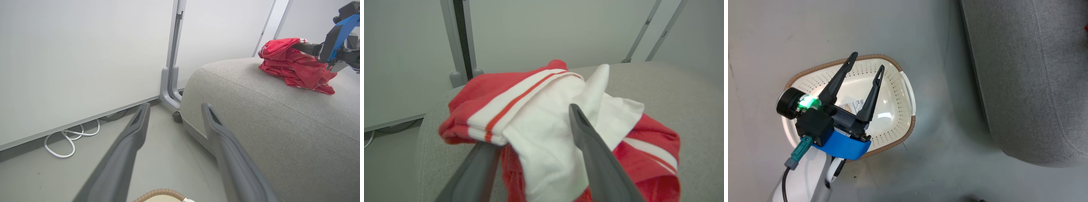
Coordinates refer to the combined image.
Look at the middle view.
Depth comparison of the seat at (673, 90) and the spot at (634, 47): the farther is the spot at (634, 47).
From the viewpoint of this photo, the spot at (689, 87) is 0.384m away.
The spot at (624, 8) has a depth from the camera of 0.710m.
